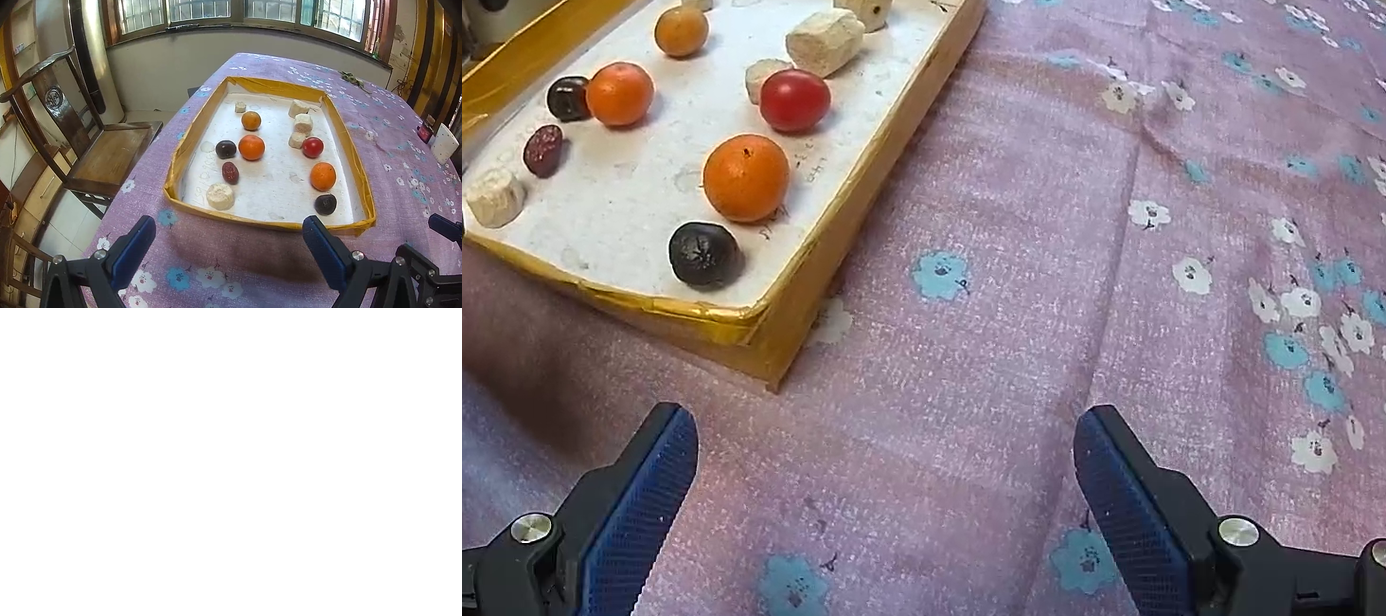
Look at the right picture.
Estimate the red tomato seen at <796, 99>'s real width, not how big it looks in the image. Answer in a sentence.
I'd put it at 3.4 cm.
